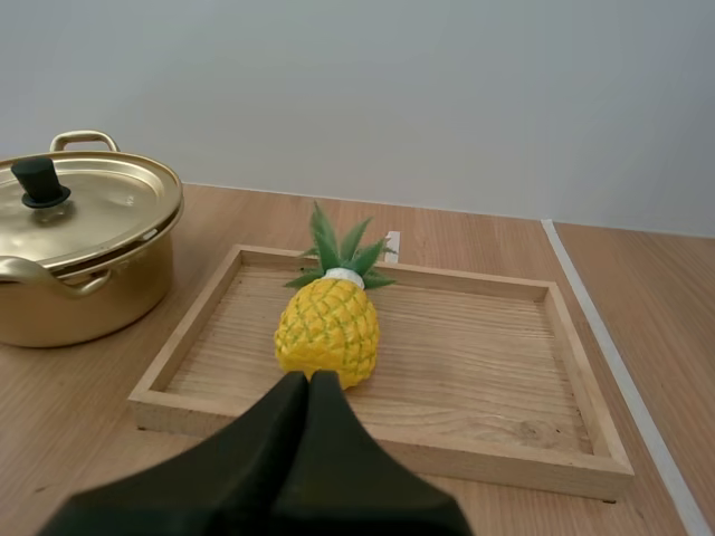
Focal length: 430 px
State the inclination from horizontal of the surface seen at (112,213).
about 7°
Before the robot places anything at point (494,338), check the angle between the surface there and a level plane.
about 1°
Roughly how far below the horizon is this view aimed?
about 35°
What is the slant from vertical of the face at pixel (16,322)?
about 12°
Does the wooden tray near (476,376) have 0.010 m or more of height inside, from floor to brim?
yep
